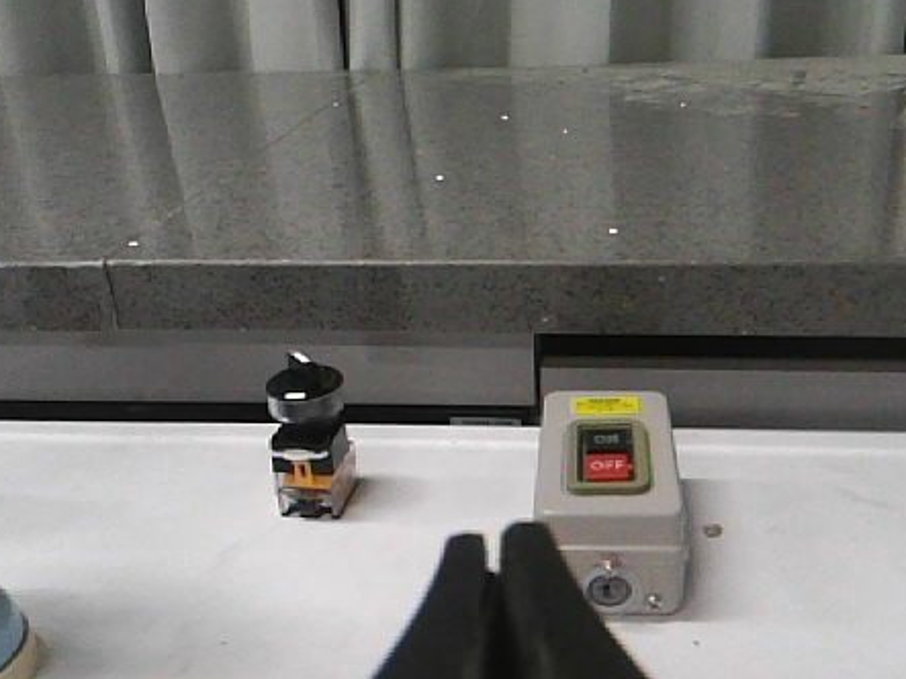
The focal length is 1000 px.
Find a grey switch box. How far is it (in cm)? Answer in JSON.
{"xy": [610, 502], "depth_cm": 38.5}
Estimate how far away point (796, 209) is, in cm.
55.9
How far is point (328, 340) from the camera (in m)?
0.534
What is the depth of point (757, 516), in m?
0.456
